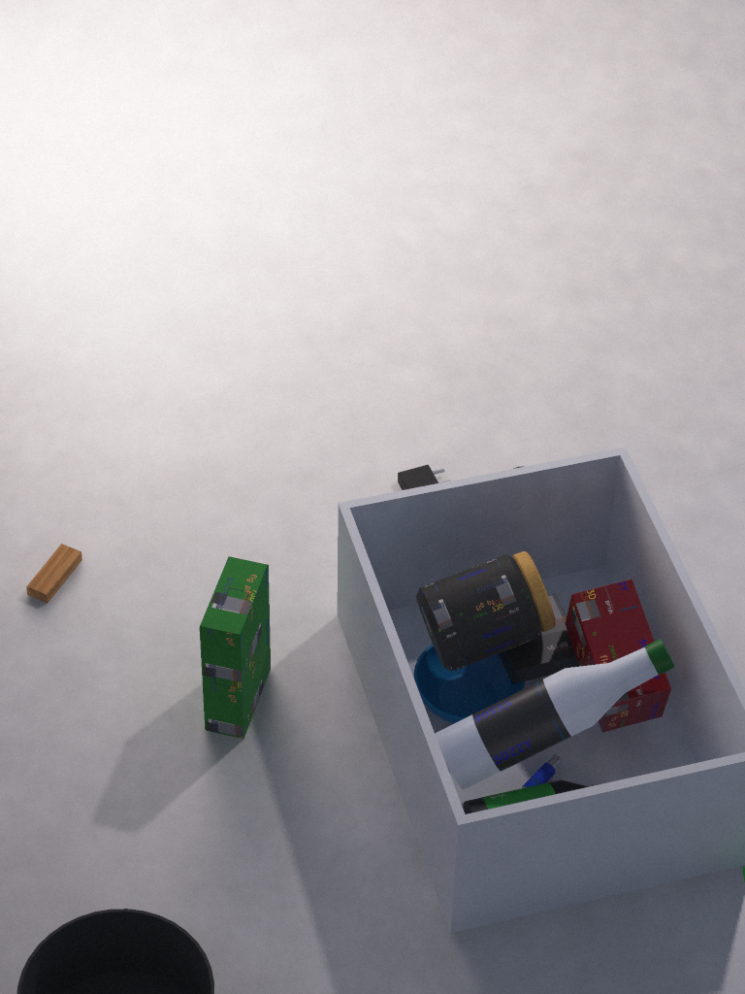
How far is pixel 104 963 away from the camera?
2205 mm

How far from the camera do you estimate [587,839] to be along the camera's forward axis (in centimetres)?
220.5

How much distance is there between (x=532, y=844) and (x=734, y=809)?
0.198 m

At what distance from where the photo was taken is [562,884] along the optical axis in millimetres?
2248

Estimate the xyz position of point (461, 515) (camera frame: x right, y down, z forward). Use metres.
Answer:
(0.089, 0.019, 2.445)

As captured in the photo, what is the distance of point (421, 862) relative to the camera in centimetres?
230.9

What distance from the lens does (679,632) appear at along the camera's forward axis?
2367 mm

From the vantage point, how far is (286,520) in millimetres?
2608

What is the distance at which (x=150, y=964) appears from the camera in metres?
2.206

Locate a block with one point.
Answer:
(54, 573)

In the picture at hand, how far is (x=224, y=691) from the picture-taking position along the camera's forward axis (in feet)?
7.737

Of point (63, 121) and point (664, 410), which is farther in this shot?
point (63, 121)

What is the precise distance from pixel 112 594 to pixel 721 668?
2.147 feet

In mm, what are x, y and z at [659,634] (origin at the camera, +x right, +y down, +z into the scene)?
(286, 137, 2432)

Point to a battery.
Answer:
(545, 772)

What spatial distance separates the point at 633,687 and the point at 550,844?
7.27 inches

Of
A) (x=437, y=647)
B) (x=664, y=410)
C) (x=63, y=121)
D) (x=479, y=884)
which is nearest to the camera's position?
(x=479, y=884)

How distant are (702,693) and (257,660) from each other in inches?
17.09

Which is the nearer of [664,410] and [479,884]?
[479,884]
